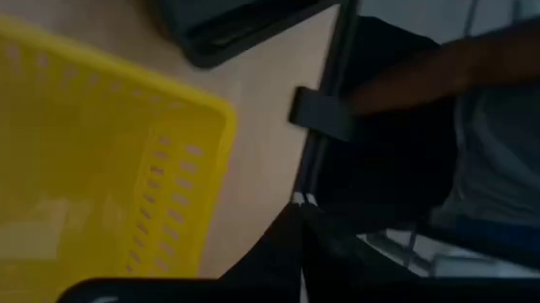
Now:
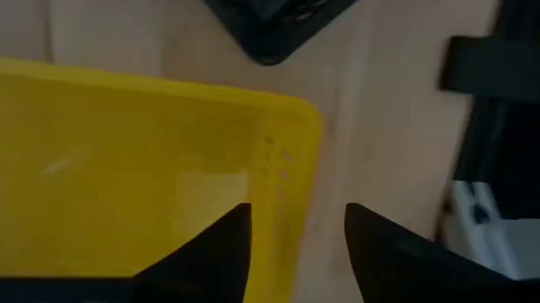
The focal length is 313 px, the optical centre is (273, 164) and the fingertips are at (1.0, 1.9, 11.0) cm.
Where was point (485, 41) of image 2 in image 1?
[315, 94]
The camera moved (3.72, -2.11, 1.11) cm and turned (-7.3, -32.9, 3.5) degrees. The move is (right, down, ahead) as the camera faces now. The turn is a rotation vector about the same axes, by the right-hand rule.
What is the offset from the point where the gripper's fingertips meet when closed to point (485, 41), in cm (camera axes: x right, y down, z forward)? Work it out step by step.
Match in image 1: (315, 94)
Lens distortion: small
Corrected for the turn = (315, 94) rotated by (7.3, 32.9, -3.5) degrees = (541, 10)
Disparity in x = 541 − 485 = 56 px
Pixels from centre = 541 − 273 = 268 px
Depth = (focal length × move right − pixels from centre × move ahead) ÷ disparity = (313 × 3.72 − 268 × 1.11) ÷ 56 = (1164.36 − 297.48) ÷ 56 = 866.88 ÷ 56 = 15.5 cm
Right of the camera ≈ 10.7 cm
Down from the camera ≈ -6.1 cm
Offset = (right, down, depth) − fingertips = (10.7, -6.1, 15.5) − (1.0, 1.9, 11.0) = (9.7, -8.0, 4.5) cm
Would closing now pinch that exact spot? no
